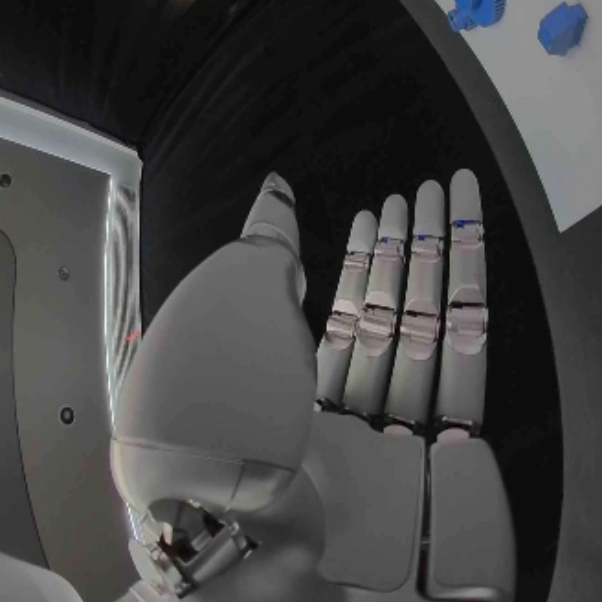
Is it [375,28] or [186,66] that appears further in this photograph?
[186,66]

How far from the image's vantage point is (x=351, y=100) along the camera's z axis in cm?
58.1

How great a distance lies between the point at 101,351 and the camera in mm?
1194

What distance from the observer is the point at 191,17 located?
0.870 metres

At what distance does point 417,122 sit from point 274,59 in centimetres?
60.5

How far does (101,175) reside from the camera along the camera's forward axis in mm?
1258

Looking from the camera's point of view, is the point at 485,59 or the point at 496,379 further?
the point at 496,379

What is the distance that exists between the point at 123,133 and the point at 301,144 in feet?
5.029

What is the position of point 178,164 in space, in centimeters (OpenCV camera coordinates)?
(-64.1, -56.4, 112.4)

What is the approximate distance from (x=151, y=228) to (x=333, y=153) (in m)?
1.203

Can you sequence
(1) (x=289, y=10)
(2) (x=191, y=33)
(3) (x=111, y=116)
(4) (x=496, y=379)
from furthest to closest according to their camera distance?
(3) (x=111, y=116), (2) (x=191, y=33), (1) (x=289, y=10), (4) (x=496, y=379)

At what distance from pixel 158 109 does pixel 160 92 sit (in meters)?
0.120

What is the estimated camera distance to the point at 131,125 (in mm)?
1302

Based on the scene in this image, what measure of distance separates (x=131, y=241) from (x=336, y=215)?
4.718ft

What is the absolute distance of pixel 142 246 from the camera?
54.34 inches

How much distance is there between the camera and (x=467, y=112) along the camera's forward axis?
1.397 ft

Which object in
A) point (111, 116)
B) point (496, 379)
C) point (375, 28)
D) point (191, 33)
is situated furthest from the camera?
point (111, 116)

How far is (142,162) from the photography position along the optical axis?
1.489 meters

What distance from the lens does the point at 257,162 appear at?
2.555 feet

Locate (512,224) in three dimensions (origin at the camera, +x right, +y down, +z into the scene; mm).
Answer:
(434, -111, 390)

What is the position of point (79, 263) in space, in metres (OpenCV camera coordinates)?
(-1.324, -0.143, 1.126)

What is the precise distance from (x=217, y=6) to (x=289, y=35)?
58.8cm

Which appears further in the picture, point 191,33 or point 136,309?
point 136,309
